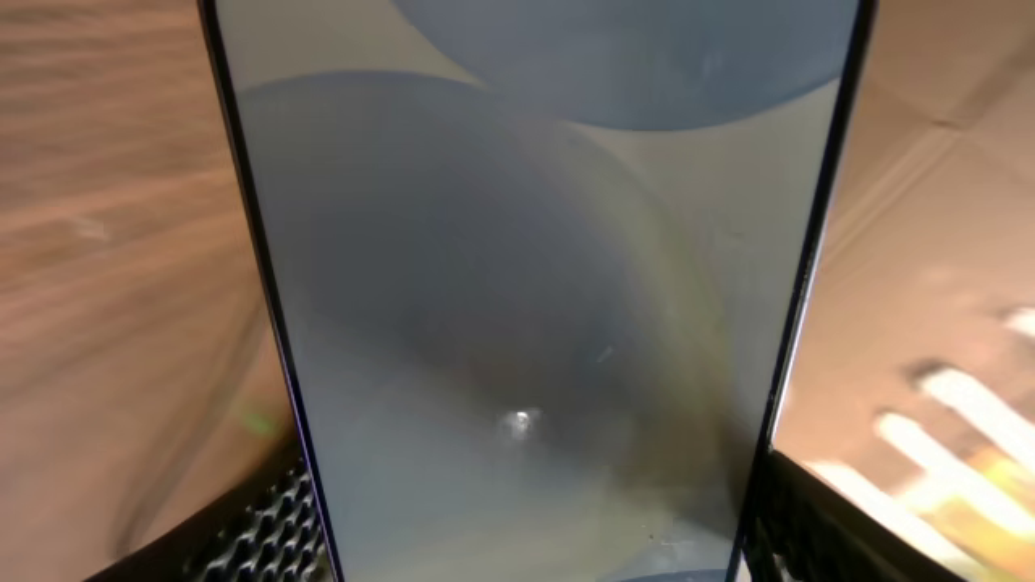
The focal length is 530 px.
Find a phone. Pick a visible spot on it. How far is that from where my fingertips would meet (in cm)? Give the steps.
Where the fingertips would meet: at (513, 477), depth ≈ 9.5 cm
Phone: at (537, 168), depth ≈ 6.8 cm
Forward = object depth - fingertip depth = 6.8 - 9.5 = -2.7 cm
Right of the fingertips ≈ 0.3 cm
Down from the fingertips ≈ -5.0 cm
Total distance = √(forward² + right² + down²) = √((-2.7)² + 0.3² + (-5.0)²) = 5.7 cm
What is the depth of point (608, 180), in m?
0.069
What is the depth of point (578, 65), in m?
0.063
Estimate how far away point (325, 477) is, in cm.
8.9
